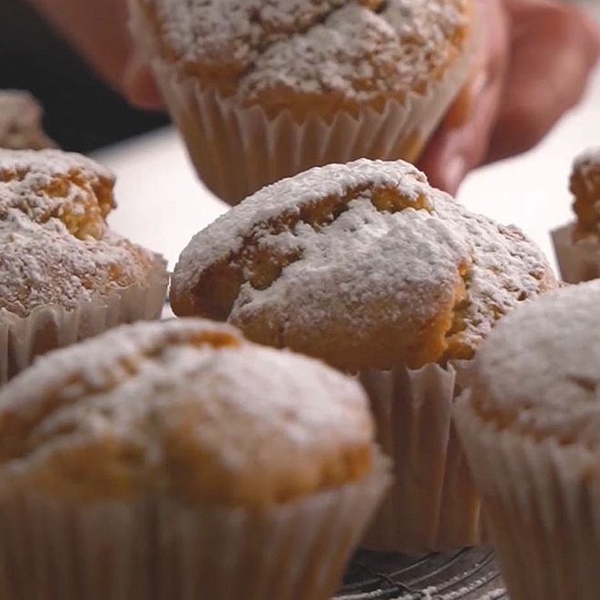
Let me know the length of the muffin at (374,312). 0.072 m, roughly.
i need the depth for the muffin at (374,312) Around 0.374 m.
